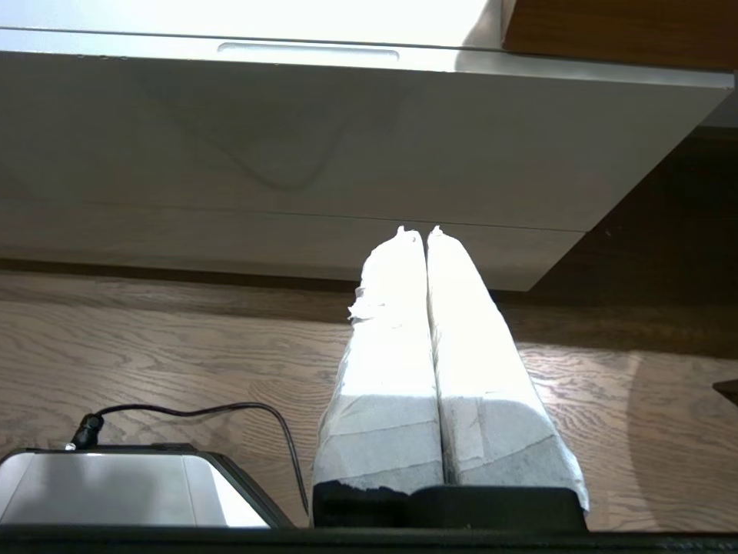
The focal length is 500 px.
how far is it the surface at column 603, row 508 to the surface at column 676, row 69
In centimeters, please. Roughly is fine.
Answer:
69cm
Is the surface at column 679, row 213 at a shallower depth than the surface at column 597, row 183?
Answer:
nope
Please identify which of the surface at column 279, row 423 and the surface at column 676, row 69 is nearest the camera.
Answer:
the surface at column 676, row 69
